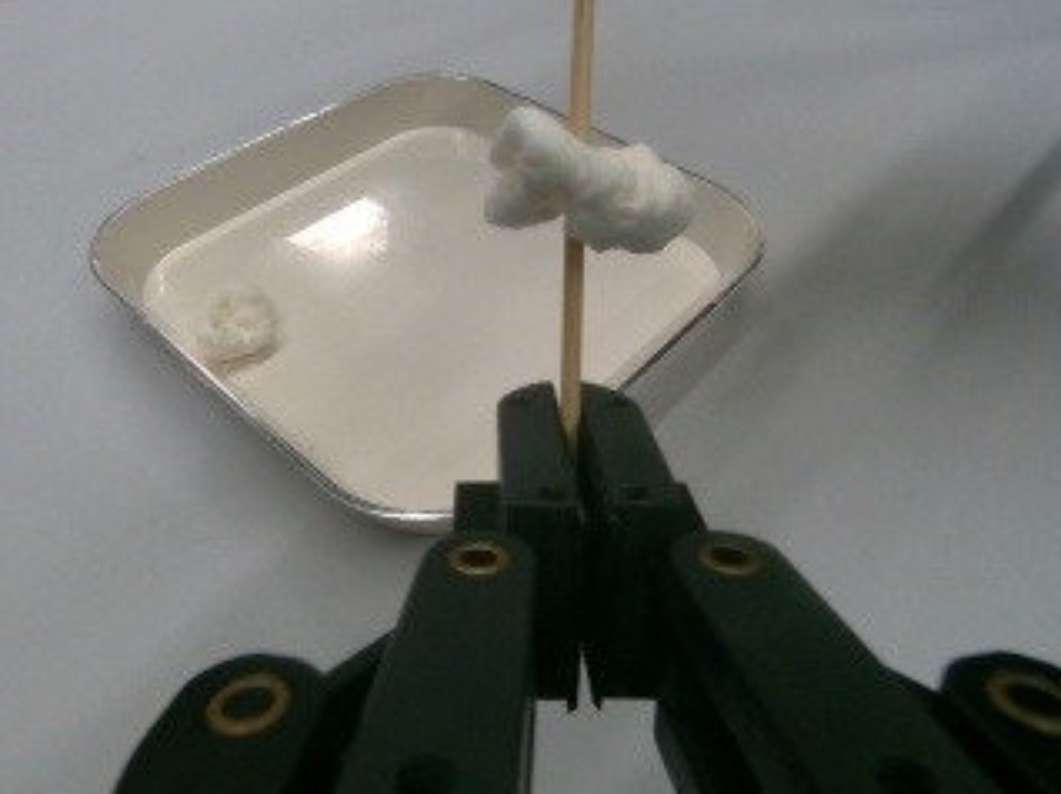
**Question:** What's the distance to the marshmallow at 238,321 from the camera position in centimetres?
**Answer:** 18.9

**Question:** closest to cam between the thin wooden skewer and the tray?
**Answer:** thin wooden skewer

**Question:** The marshmallow at 238,321 — how wide is it in reality in centimetres?
**Answer:** 1.8

